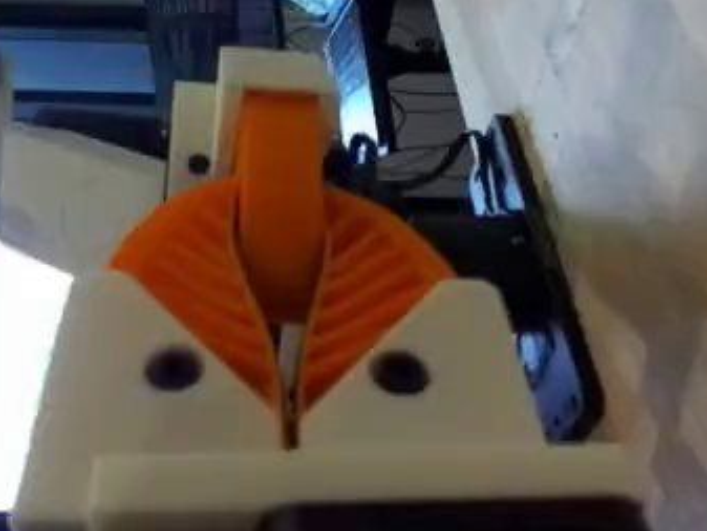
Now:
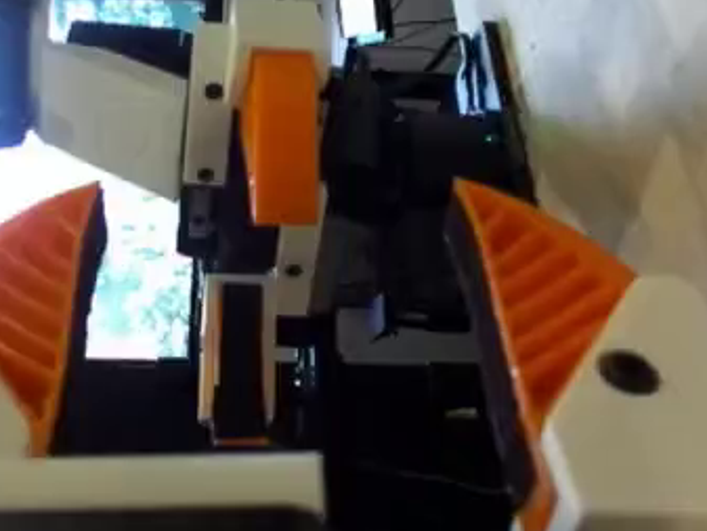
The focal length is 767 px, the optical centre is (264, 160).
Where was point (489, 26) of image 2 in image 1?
[503, 119]
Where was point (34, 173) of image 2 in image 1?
[31, 307]
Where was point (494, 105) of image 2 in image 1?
[516, 204]
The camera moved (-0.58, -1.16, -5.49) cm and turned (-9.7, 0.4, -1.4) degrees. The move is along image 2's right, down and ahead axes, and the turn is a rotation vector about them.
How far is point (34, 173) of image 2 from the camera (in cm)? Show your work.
Same point in image 1: (31, 307)
Lens distortion: small
Corrected for the turn = (31, 307) rotated by (9.7, -0.4, 1.4) degrees = (27, 170)
Shift in x = 27 - 34 = -7 px, too small to triangulate
Estimated depth ≈ 272.9 cm
